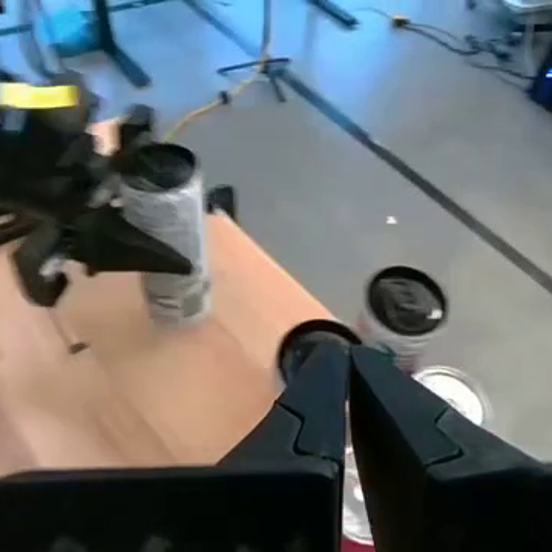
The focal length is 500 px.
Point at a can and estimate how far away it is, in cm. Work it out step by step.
Pixel: (404, 312)
Opposite edges: (365, 293), (434, 333)
Span in pixels = sqrt((434 - 365)^2 + (333 - 293)^2) = 80 px
Physical span: about 5.0 cm
Depth = focal length * physical span / span in pixels = 500 * 5.0 / 80 = 31.2 cm
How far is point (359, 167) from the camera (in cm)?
219.5
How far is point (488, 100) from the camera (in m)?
2.656
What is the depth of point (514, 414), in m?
1.532
